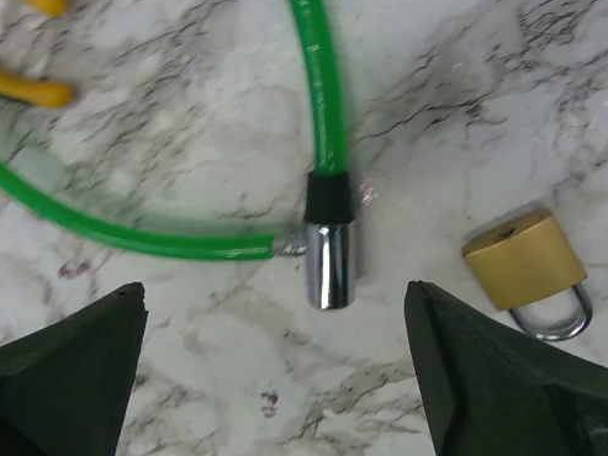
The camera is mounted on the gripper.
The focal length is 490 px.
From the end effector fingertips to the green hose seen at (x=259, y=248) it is 70 millimetres.
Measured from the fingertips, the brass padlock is 101 millimetres away.
